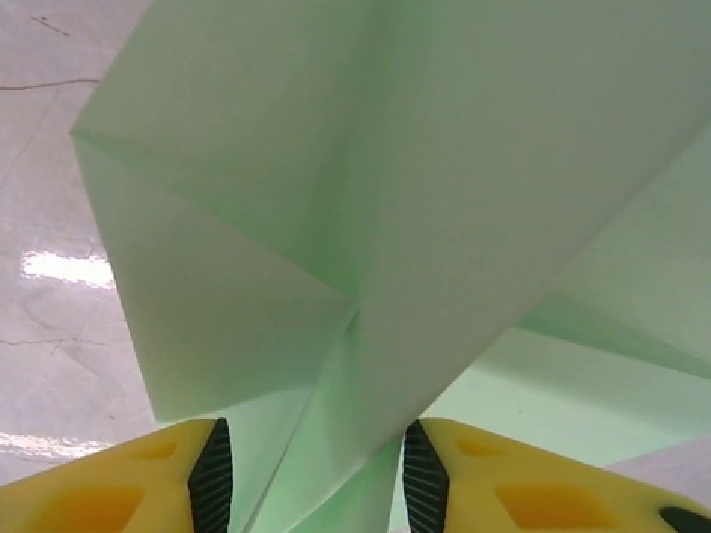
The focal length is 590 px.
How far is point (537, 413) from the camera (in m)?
0.12
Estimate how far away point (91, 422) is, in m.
0.13
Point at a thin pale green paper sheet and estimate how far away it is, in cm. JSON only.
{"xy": [399, 79], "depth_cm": 9.9}
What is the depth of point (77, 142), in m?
0.10
